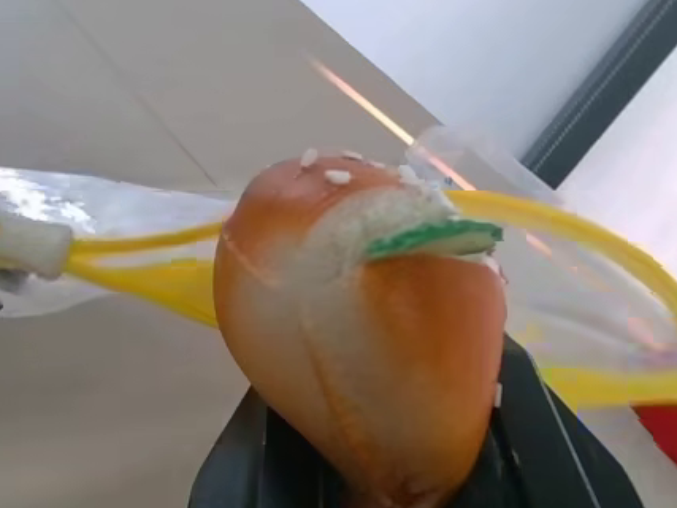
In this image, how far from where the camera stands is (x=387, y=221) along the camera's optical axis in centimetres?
6.1

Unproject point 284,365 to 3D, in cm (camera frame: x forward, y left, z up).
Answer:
(6.1, 0.5, -1.1)

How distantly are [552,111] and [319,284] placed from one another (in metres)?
0.84

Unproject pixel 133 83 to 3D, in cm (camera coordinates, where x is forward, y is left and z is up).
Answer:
(32.9, 10.9, 9.1)

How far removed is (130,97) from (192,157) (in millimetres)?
50

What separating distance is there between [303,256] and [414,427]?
19 millimetres

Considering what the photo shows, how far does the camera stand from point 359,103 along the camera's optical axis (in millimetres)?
542

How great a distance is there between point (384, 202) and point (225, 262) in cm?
1.8

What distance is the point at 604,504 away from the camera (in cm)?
5.8

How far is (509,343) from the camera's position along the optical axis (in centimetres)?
7.4

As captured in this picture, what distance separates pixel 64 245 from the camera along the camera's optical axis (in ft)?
0.33

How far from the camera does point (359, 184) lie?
66 mm

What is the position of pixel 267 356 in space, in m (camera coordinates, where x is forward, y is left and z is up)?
(0.062, 0.007, -0.010)

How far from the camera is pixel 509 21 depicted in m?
0.82

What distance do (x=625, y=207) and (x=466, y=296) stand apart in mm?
768

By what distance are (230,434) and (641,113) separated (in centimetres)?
80.1

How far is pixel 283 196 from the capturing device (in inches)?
2.59

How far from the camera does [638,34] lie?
2.499 ft
